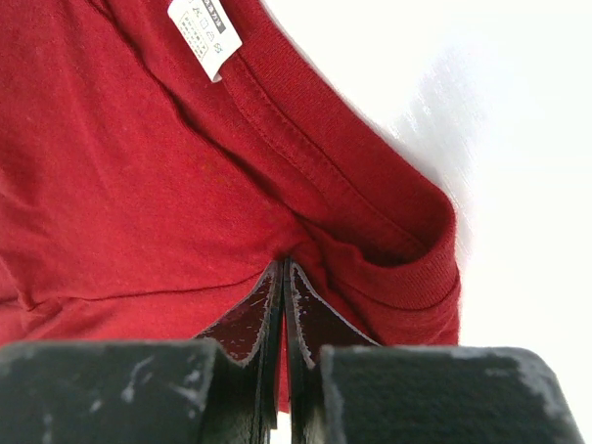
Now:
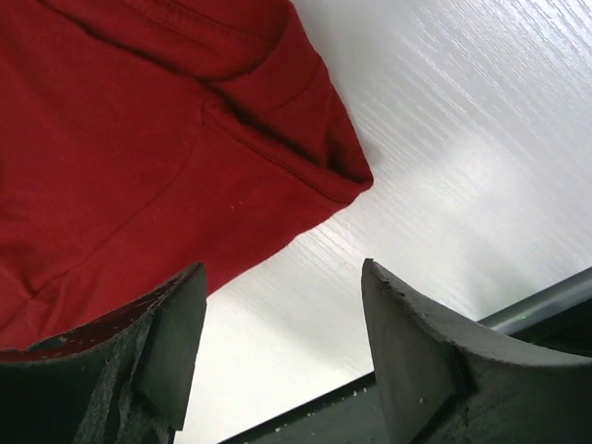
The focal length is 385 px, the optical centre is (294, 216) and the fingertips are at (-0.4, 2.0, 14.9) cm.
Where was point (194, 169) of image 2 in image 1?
[249, 290]
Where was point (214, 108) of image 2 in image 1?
[308, 256]
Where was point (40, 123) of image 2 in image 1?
[93, 167]
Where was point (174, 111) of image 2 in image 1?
[251, 229]
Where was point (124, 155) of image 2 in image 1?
[175, 239]
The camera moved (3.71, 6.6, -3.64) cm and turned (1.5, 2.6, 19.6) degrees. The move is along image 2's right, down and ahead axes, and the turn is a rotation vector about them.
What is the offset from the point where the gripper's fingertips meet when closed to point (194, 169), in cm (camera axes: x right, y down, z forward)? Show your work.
Same point in image 1: (249, 290)
Lens distortion: small
Without the rotation = (249, 290) rotated by (-1.5, -2.6, -19.6) degrees = (261, 315)
Disparity in y = 315 - 169 = 146 px
Pixels from centre = 315 - 216 = 99 px
Depth = (focal length * move down - pixels from centre * move ahead) / disparity = (385 * 6.6 - 99 * (-3.64)) / 146 = (2541 - (-360.36)) / 146 = 2901.36 / 146 = 19.9 cm
Right of the camera = (x - centre x) * depth / focal length = (194 - 294) * 19.9 / 385 = -5.2 cm
Down from the camera = (y - centre y) * depth / focal length = (169 - 216) * 19.9 / 385 = -2.4 cm
From the fingertips = (right, down, depth) - fingertips = (-5.2, -2.4, 19.9) - (-0.4, 2.0, 14.9) = (-4.8, -4.4, 5.0) cm
Between the fingers? no
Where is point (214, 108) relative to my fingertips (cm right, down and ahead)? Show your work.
Same point in image 1: (308, 256)
Lens distortion: small
Without the rotation = (308, 256) rotated by (-1.5, -2.6, -19.6) degrees = (305, 262)
Disparity in y = 262 - 108 = 154 px
Pixels from centre = 262 - 216 = 46 px
Depth = (focal length * move down - pixels from centre * move ahead) / disparity = (385 * 6.6 - 46 * (-3.64)) / 154 = (2541 - (-167.44)) / 154 = 2708.44 / 154 = 17.6 cm
Right of the camera = (x - centre x) * depth / focal length = (214 - 294) * 17.6 / 385 = -3.7 cm
Down from the camera = (y - centre y) * depth / focal length = (108 - 216) * 17.6 / 385 = -4.9 cm
From the fingertips = (right, down, depth) - fingertips = (-3.7, -4.9, 17.6) - (-0.4, 2.0, 14.9) = (-3.3, -6.9, 2.7) cm
Between the fingers? no
